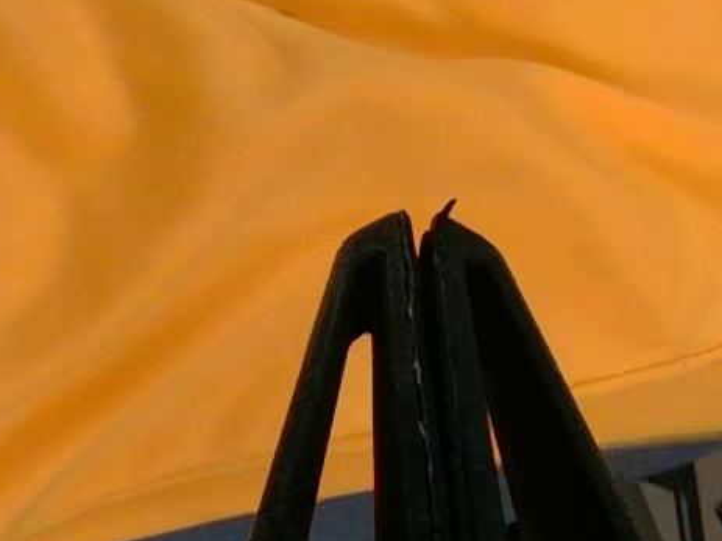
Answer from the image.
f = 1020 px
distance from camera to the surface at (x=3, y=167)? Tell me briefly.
Depth: 170 millimetres.
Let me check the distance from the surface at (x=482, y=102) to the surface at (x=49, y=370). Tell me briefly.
About 98 millimetres, straight-line.
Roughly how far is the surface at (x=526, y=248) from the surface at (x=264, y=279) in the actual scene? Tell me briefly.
~59 millimetres
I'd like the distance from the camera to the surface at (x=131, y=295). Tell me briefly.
About 177 millimetres from the camera.
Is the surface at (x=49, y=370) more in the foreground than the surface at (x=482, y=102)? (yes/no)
Yes.
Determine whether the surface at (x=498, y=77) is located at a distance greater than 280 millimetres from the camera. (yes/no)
No.
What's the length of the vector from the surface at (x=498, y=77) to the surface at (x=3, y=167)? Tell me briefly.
About 97 millimetres.
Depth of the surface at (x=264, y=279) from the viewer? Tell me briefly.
Somewhere near 194 millimetres.
